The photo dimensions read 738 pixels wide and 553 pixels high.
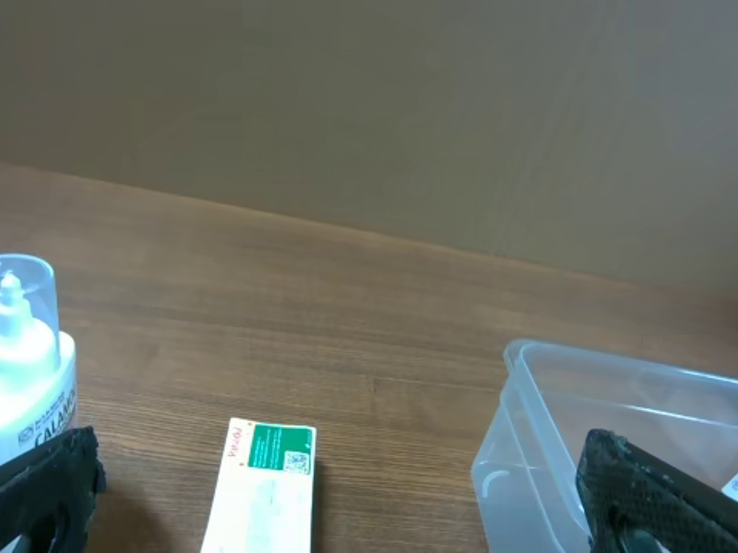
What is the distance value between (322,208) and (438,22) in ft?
0.764

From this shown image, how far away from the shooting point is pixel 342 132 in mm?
548

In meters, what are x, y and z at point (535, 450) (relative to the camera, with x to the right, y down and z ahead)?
(0.081, 0.086, 0.248)

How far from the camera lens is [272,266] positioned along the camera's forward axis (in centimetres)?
49.4

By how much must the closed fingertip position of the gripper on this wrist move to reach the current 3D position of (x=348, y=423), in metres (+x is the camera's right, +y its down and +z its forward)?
(-0.009, 0.066, 0.245)

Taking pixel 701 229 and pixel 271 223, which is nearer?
pixel 271 223

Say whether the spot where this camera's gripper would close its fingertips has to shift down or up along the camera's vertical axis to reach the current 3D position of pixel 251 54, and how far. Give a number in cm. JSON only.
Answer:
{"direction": "up", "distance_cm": 25.9}

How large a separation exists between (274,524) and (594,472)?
0.605 ft

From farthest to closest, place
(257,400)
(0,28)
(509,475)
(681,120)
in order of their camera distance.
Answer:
1. (681,120)
2. (0,28)
3. (257,400)
4. (509,475)

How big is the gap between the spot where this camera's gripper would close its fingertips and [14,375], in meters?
0.155

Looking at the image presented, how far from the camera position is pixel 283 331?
410mm

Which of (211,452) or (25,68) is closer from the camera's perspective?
(211,452)

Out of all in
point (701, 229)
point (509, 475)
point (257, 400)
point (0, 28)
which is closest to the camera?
point (509, 475)

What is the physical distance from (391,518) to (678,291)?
1.957 ft

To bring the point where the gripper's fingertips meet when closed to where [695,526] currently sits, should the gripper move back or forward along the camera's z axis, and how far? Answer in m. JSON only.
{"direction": "back", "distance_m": 0.028}

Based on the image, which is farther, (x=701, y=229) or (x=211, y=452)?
(x=701, y=229)

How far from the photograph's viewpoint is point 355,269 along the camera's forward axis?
53.2 cm

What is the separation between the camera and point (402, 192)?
0.592m

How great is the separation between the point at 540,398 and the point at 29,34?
558 millimetres

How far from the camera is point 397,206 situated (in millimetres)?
602

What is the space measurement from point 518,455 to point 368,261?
31.7 cm

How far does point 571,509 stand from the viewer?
208 millimetres

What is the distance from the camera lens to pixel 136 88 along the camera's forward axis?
505 mm

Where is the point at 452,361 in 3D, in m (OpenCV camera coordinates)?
(0.071, 0.073, 0.433)

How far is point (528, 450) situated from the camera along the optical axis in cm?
25.6

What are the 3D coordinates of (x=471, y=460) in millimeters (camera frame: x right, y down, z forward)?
(69, 124, 341)

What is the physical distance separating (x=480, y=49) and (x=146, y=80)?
34.4 cm
